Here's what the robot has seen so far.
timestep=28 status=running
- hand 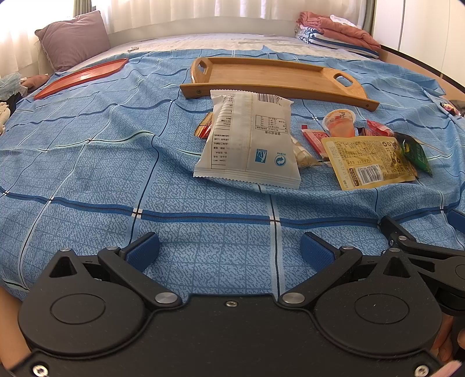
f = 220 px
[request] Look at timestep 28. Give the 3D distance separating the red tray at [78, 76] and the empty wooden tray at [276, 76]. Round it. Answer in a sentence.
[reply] It's about 28 in.
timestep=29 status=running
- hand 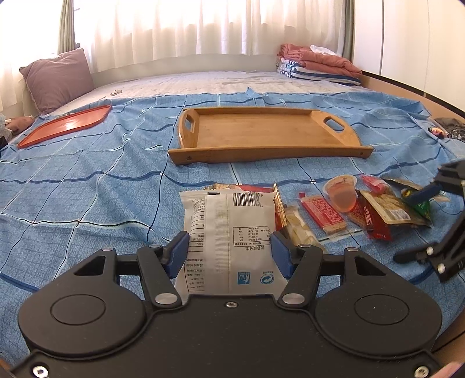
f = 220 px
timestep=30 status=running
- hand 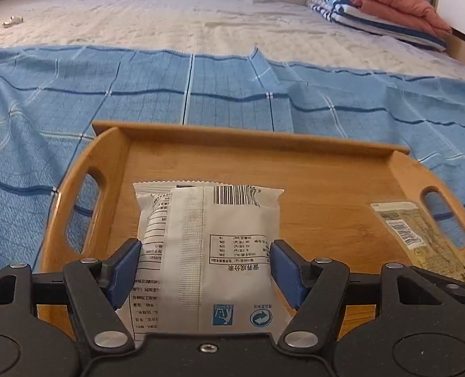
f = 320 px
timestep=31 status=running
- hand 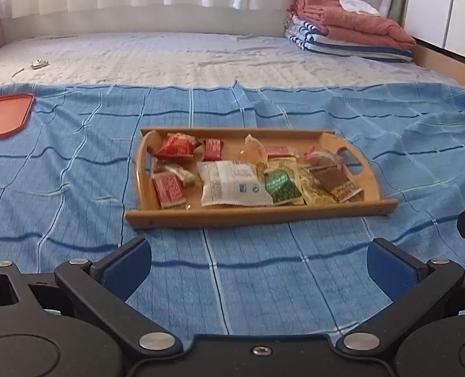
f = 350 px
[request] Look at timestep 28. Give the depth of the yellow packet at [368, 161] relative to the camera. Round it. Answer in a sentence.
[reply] The camera is 8 in from the yellow packet at [368, 161].
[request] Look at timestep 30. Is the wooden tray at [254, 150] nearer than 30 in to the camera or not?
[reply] Yes
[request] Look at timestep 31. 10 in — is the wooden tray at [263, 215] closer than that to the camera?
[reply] No
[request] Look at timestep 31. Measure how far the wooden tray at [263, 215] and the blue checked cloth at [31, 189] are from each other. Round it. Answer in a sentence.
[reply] My estimate is 14 in.
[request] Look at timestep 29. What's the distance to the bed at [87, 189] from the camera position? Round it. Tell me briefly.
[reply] Close to 11 in.
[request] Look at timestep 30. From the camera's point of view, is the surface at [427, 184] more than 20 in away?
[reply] No
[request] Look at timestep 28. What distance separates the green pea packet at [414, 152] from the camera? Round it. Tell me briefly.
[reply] Approximately 8 in.
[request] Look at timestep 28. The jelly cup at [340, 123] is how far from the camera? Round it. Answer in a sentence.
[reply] That's 10 in.
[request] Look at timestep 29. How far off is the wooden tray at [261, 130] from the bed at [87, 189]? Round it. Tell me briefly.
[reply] Looks like 14 in.
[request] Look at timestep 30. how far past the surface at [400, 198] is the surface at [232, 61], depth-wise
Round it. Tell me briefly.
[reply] Close to 10 in.
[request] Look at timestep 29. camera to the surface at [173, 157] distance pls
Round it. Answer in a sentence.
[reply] The camera is 13 in from the surface at [173, 157].
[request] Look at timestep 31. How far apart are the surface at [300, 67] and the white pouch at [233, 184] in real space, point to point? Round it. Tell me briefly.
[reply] Close to 34 in.
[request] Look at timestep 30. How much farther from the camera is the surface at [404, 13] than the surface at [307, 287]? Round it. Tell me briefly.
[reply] by 35 in
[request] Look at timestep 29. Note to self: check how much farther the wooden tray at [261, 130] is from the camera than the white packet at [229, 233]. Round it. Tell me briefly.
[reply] 11 in behind.
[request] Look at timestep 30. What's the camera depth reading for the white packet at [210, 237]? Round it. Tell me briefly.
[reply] Around 6 in.
